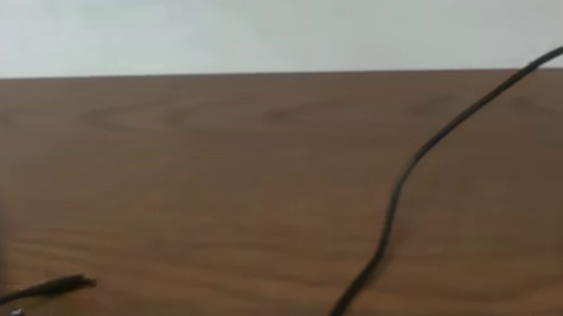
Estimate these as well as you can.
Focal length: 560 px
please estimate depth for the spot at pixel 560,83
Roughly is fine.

53 cm

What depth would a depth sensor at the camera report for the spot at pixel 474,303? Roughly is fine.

31 cm

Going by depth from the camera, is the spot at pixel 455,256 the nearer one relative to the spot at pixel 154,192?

Yes

